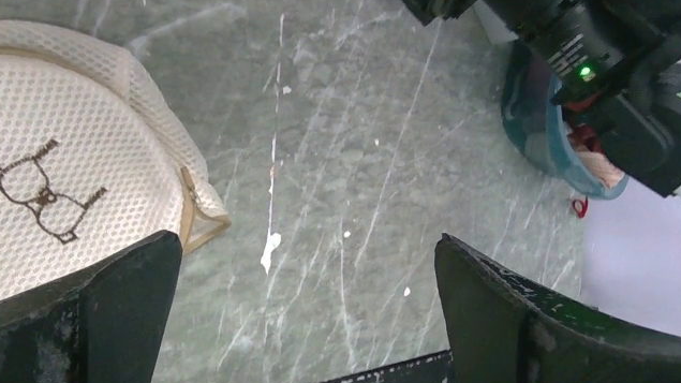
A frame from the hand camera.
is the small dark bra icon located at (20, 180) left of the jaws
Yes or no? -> Yes.
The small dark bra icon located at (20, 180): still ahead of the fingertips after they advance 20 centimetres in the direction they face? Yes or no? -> No.
